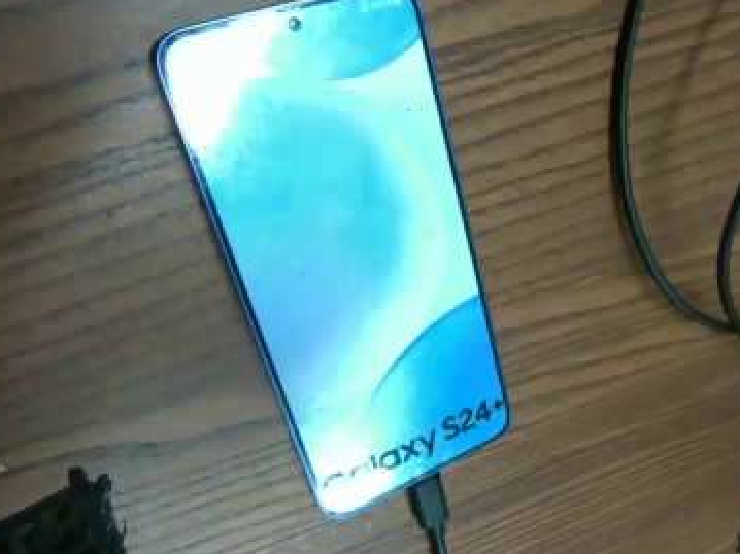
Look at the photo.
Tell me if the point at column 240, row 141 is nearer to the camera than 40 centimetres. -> Yep.
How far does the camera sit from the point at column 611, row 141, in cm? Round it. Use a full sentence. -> The z-distance from the camera to the point at column 611, row 141 is 24 centimetres.
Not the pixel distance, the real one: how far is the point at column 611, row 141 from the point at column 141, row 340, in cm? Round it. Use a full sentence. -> Measured point to point, the point at column 611, row 141 and the point at column 141, row 340 are 17 centimetres apart.
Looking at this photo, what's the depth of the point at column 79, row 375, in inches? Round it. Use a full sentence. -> Measured from the camera, the point at column 79, row 375 is 8 inches away.
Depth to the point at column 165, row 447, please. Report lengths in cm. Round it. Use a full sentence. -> In camera coordinates, the point at column 165, row 447 has a depth of 21 centimetres.
